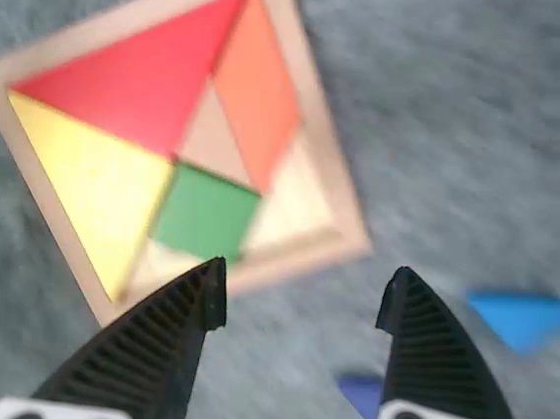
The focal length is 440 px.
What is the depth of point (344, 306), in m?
0.201
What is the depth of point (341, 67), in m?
0.169
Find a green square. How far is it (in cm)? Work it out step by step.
Location: (206, 215)
Edges: (163, 199), (245, 232)
Apparent size = sqrt((245 - 163)^2 + (232 - 199)^2) = 88 px
True size: about 3.6 cm
Depth = focal length * true size / apparent size = 440 * 3.6 / 88 = 18.0 cm
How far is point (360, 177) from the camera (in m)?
0.181
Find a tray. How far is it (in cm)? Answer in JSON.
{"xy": [323, 141], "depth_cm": 16.9}
